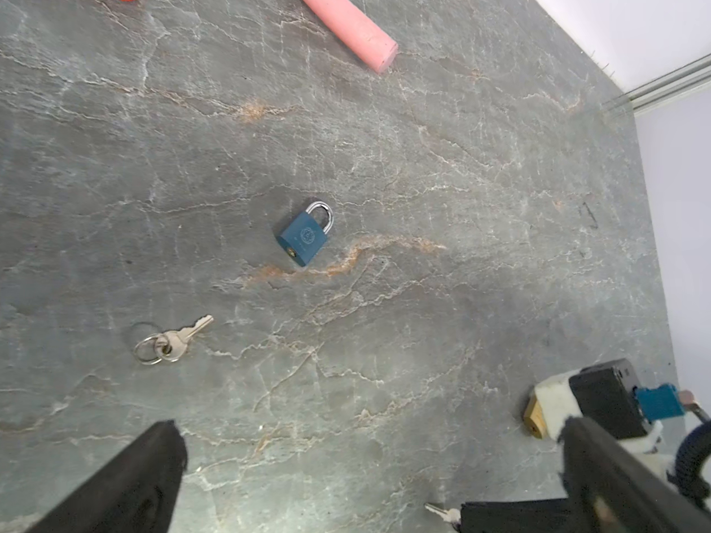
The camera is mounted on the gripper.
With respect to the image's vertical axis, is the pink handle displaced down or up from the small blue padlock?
Up
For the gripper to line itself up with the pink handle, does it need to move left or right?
Right
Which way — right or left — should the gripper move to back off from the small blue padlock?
Right
